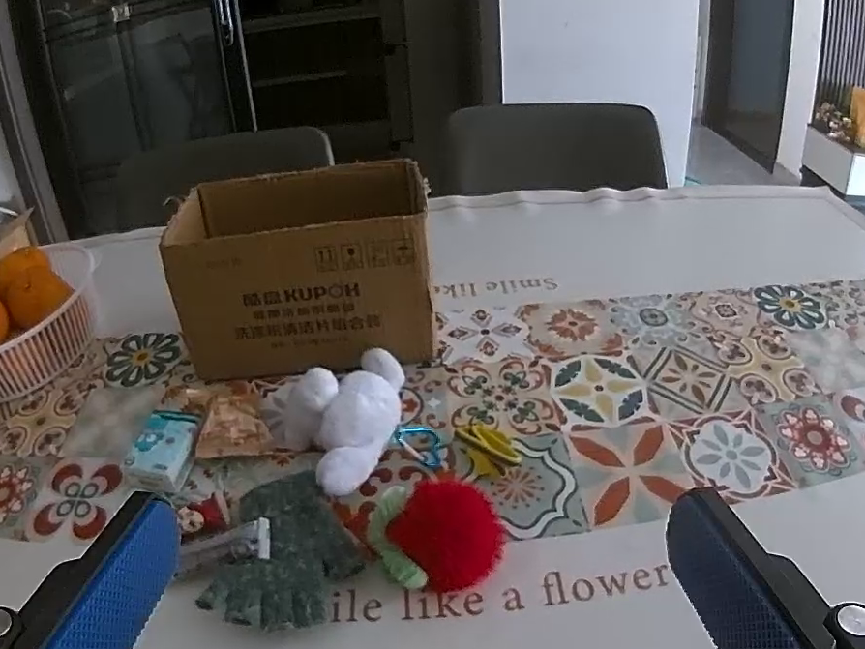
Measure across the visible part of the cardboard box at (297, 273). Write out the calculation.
Physical size ≈ 23.1 cm
Edge pixels: (168, 286), (429, 260)
Size in the image = √((429 − 168)² + (286 − 260)²) = 262 px
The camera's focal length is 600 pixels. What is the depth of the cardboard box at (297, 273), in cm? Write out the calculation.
Depth = focal length × physical size ÷ size in the image = 600 × 23.1 ÷ 262 = 52.9 cm
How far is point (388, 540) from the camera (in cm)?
36.3
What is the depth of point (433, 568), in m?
0.35
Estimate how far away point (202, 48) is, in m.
1.56
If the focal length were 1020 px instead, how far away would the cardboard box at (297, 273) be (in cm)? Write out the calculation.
Depth = focal length × physical size ÷ size in the image = 1020 × 23.1 ÷ 262 = 89.9 cm
